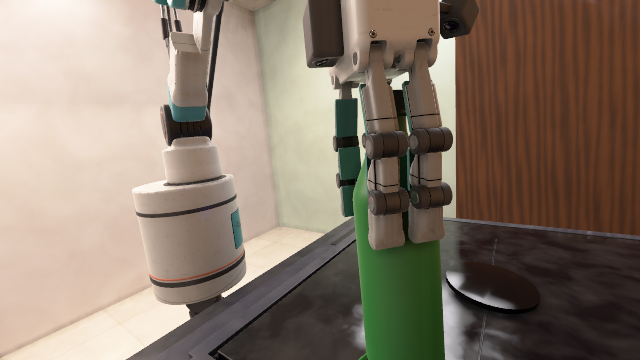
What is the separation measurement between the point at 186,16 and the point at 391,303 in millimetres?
3065

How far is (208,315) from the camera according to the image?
457mm

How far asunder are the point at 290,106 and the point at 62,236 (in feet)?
7.344

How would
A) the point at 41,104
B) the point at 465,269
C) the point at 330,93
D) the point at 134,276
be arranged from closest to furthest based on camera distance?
the point at 465,269 → the point at 41,104 → the point at 134,276 → the point at 330,93

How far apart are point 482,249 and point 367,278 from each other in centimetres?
43.9

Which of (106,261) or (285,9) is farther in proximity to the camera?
(285,9)

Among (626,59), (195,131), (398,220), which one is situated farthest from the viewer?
(626,59)

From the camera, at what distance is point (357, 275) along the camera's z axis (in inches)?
18.91

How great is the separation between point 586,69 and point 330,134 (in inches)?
75.77

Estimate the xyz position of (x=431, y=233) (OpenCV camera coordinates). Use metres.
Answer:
(0.071, 0.034, 0.171)

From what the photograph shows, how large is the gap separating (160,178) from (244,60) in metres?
1.587

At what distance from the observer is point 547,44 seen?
1.413 m

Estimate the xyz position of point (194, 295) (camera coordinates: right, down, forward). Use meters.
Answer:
(-0.363, 0.334, 0.781)

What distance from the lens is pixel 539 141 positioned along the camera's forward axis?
150.6 centimetres

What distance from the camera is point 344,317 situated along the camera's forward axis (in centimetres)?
37.5

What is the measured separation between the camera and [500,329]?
1.078 feet

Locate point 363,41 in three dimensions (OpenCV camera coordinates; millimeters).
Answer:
(24, -77, 150)

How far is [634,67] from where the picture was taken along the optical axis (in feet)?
4.130

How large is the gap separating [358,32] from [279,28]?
3.246 meters

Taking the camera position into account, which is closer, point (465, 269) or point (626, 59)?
point (465, 269)

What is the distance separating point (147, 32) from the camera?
2222 mm

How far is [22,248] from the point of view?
168.2cm
